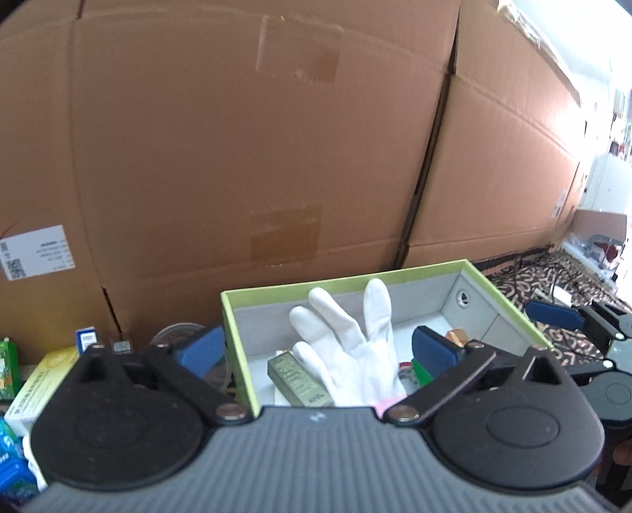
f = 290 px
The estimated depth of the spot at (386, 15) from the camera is 187 mm.
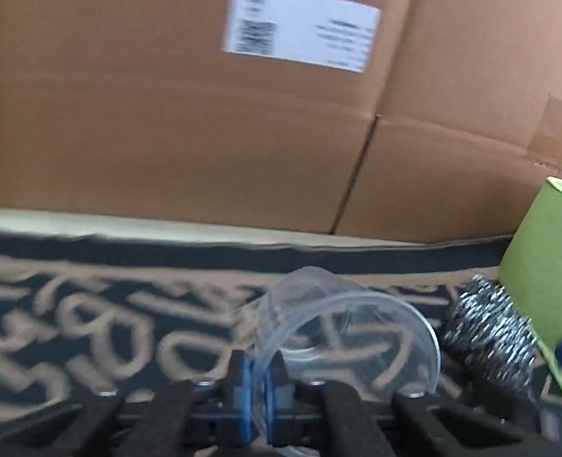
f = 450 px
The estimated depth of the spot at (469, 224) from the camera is 351 mm.
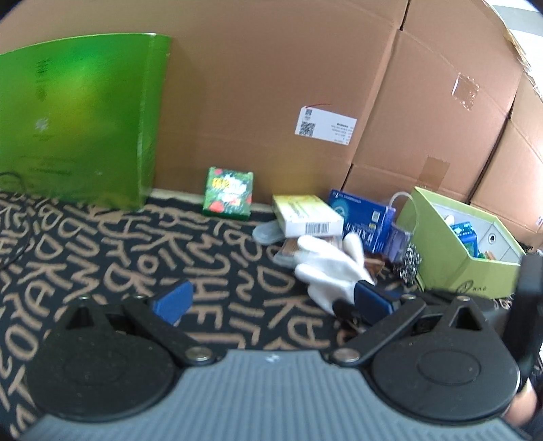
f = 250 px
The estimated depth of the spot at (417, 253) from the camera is 302 mm.
